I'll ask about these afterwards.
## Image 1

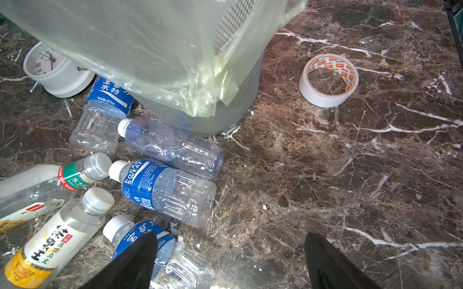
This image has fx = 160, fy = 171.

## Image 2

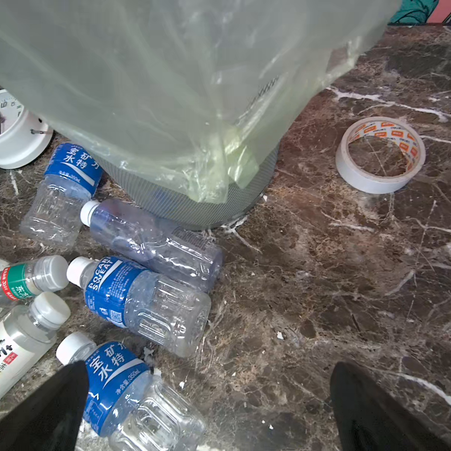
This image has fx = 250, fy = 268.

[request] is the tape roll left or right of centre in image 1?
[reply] Right
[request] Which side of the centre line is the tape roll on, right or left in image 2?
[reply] Right
